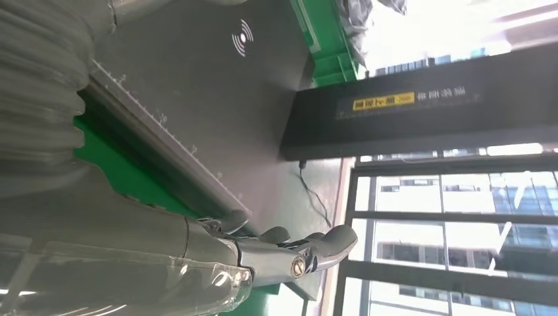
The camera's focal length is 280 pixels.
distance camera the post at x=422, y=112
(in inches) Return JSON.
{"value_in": 15.7}
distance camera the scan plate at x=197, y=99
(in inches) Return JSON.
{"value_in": 12.7}
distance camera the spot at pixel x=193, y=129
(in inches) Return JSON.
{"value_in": 12.3}
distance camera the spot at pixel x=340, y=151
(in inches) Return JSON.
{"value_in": 17.3}
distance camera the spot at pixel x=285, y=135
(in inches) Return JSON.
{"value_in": 19.4}
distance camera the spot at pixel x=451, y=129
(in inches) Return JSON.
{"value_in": 14.4}
